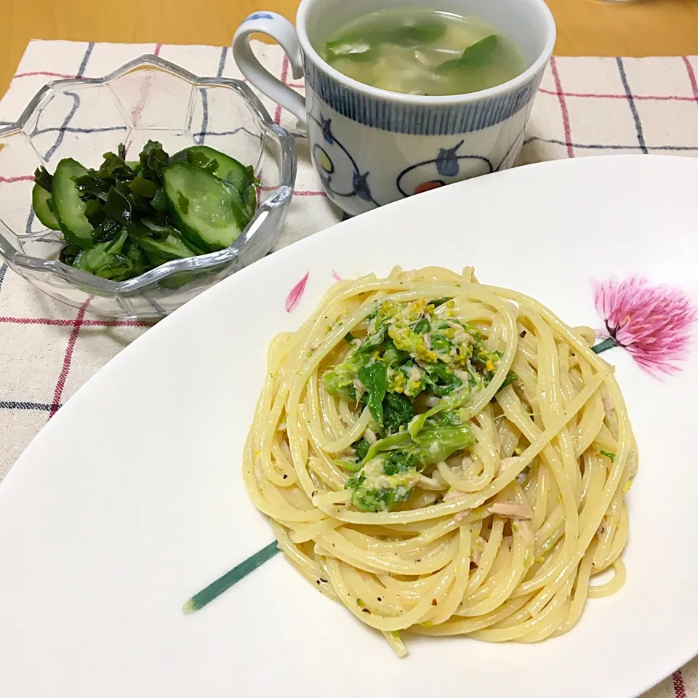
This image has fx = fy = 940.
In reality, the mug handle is 3 centimeters wide.
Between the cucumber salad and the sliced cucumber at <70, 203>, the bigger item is the cucumber salad.
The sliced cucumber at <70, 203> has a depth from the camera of 40 centimeters.
